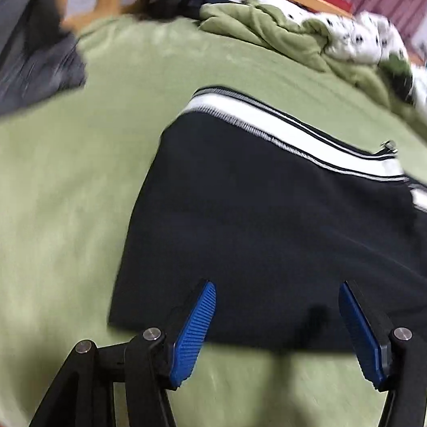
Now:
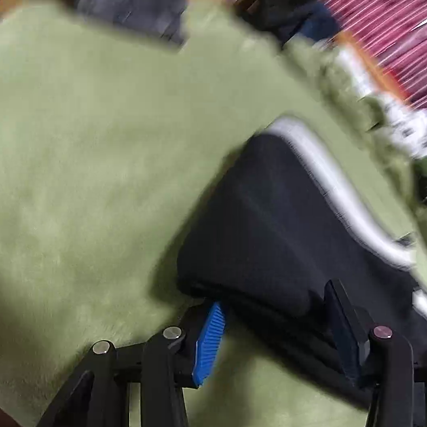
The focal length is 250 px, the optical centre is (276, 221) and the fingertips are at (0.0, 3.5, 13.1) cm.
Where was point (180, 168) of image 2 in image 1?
[108, 199]
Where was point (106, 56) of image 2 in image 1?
[18, 140]
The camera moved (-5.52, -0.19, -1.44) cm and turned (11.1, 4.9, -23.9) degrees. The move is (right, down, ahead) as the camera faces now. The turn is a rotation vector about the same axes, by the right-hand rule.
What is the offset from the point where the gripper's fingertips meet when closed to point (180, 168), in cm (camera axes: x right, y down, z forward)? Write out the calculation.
Same point in image 1: (108, 199)
Lens distortion: too large to triangulate
Depth by eye ~ 14.9 cm
Right of the camera ~ -6.2 cm
Down from the camera ~ -3.4 cm
From the fingertips = (right, down, depth) - fingertips = (-6.2, -3.4, 14.9) - (0.0, 3.5, 13.1) = (-6.2, -6.9, 1.8) cm
Would the fingertips close on that exact spot? no
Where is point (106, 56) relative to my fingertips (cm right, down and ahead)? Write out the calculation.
Same point in image 1: (18, 140)
Lens distortion: too large to triangulate
Depth by eye ~ 13.6 cm
Right of the camera ~ -14.1 cm
Down from the camera ~ -13.7 cm
From the fingertips = (right, down, depth) - fingertips = (-14.1, -13.7, 13.6) - (0.0, 3.5, 13.1) = (-14.1, -17.2, 0.5) cm
Would the fingertips close on that exact spot? no
